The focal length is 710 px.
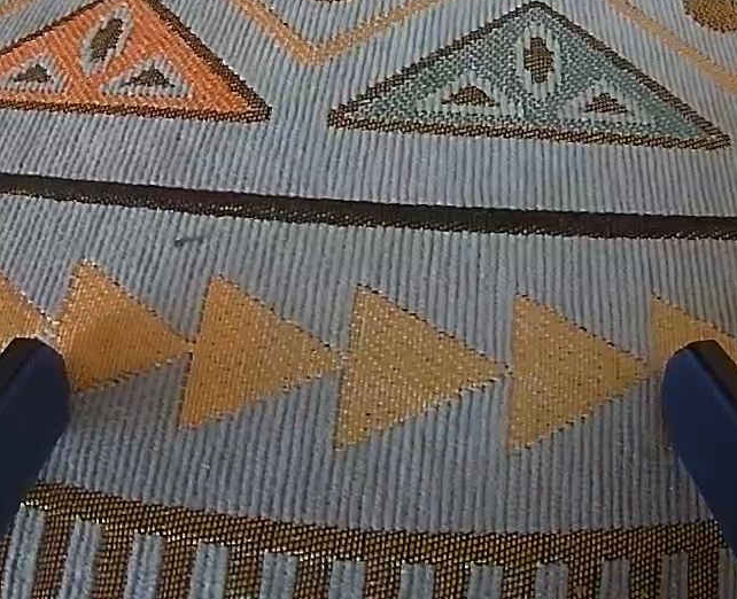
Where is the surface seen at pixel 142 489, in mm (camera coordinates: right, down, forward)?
(-37, 33, 111)

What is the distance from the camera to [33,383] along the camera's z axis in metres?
0.10

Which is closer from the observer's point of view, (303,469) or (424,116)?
(303,469)

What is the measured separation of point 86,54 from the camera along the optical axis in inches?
5.87

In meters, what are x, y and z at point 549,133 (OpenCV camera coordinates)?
(0.038, -0.034, 0.141)

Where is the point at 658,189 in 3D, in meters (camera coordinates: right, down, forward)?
(0.060, -0.020, 0.135)

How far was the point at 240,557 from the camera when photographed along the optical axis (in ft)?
0.35

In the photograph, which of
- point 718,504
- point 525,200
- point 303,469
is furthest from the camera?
point 525,200

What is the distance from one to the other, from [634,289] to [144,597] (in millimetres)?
101

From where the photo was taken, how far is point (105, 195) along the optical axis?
0.439ft

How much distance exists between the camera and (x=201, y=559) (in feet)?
0.35

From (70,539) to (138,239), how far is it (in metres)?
0.06

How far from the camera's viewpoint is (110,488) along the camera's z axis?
11.1 centimetres

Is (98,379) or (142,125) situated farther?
(142,125)

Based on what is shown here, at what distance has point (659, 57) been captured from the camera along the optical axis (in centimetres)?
15.0

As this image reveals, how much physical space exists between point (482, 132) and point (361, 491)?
7.5 cm

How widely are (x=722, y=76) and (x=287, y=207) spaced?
0.351ft

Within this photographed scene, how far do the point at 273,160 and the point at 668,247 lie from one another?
80mm

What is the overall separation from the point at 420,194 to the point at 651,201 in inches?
1.86

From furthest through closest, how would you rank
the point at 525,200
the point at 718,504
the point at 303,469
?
1. the point at 525,200
2. the point at 303,469
3. the point at 718,504

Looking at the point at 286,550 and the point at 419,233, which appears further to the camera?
the point at 419,233

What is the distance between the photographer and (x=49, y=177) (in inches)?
5.32

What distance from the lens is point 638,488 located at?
112mm
